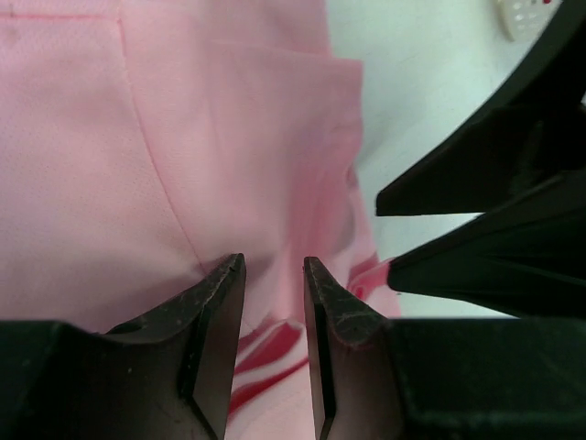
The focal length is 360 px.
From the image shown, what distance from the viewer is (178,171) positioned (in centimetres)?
13.0

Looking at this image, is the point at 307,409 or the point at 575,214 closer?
the point at 575,214

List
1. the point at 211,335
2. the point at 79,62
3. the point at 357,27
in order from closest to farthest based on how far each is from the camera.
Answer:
the point at 211,335
the point at 79,62
the point at 357,27

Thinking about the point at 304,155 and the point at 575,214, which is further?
the point at 304,155

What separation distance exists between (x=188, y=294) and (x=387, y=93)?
0.195 metres

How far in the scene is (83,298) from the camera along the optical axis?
115 mm

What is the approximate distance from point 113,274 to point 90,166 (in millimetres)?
36

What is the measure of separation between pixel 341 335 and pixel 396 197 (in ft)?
0.402

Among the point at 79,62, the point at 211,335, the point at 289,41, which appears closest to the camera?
the point at 211,335

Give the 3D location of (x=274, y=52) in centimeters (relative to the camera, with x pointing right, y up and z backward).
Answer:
(-0.5, 7.8, -16.4)

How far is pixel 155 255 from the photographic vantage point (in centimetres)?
12.7

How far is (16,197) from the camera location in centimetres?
10.3

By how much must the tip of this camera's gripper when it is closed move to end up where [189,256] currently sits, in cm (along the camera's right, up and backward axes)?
(-3.1, 0.4, 1.4)

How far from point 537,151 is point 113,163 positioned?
17.1 cm

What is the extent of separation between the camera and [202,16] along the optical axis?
0.453ft

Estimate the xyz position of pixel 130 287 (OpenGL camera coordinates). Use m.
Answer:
(-0.053, -0.022, -0.123)

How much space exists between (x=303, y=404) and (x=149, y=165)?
133mm

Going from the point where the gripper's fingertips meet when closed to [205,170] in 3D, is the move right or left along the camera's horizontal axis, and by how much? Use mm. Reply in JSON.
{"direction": "left", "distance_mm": 25}

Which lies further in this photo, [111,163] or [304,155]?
[304,155]

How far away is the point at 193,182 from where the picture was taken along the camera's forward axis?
13.4 centimetres

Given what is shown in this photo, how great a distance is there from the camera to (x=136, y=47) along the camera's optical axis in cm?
12.0

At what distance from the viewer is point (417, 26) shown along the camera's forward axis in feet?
0.836

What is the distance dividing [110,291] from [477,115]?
16.1cm

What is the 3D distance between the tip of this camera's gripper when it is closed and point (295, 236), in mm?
28

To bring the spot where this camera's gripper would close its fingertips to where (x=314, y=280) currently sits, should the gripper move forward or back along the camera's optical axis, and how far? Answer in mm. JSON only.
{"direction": "back", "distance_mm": 37}

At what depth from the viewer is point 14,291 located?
0.105 metres

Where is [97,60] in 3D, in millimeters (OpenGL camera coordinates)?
(-60, 52, -113)
